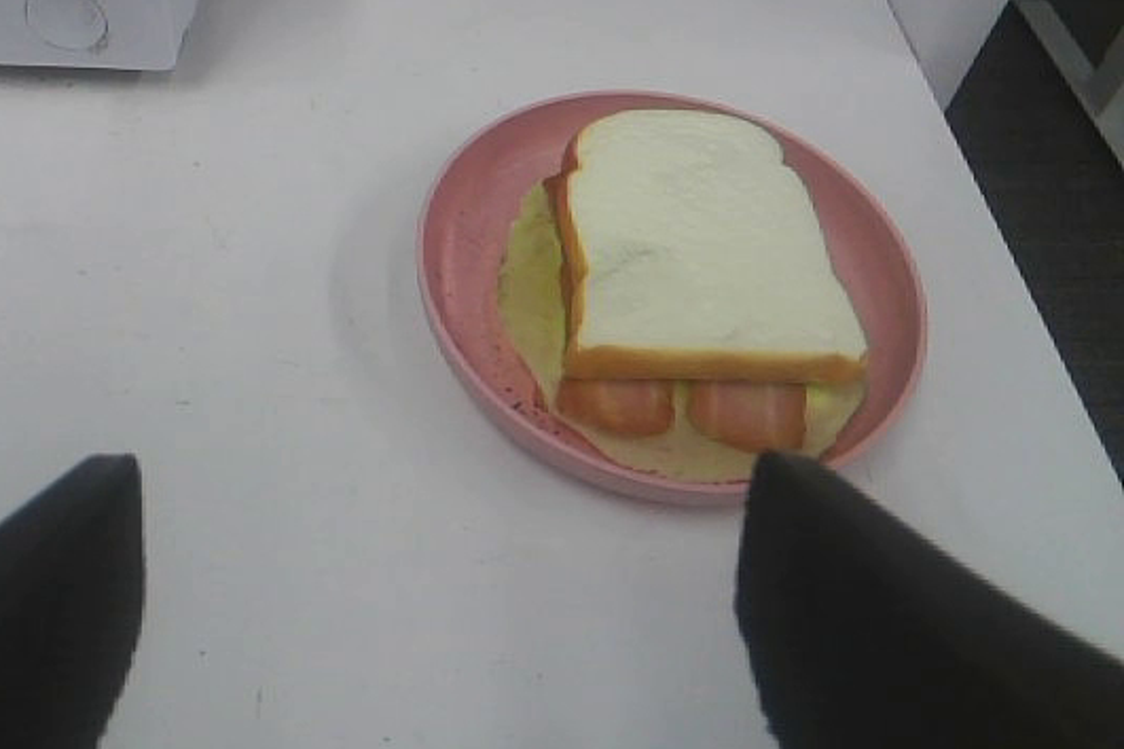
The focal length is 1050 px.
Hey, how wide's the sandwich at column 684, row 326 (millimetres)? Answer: 126 mm
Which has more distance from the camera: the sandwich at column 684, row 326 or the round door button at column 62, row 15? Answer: the round door button
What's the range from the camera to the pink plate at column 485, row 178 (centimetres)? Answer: 47.4 cm
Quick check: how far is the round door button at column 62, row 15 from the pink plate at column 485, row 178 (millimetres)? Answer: 208 mm
